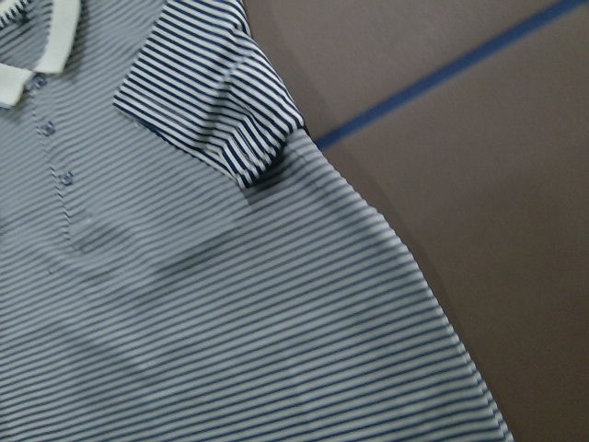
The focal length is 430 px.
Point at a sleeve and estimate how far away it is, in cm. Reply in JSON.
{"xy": [201, 85], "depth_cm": 28.2}
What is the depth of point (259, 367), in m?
0.271
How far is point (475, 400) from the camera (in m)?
0.229
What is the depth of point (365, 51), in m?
0.268
